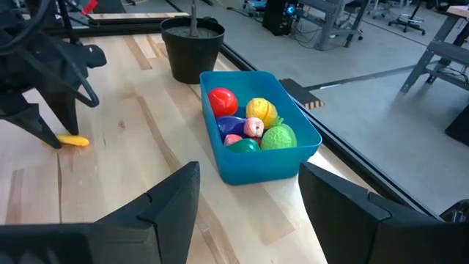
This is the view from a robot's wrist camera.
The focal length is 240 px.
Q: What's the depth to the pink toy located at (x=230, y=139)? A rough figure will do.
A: It's 329 millimeters away.
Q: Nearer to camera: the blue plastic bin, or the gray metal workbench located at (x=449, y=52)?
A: The blue plastic bin sits closer.
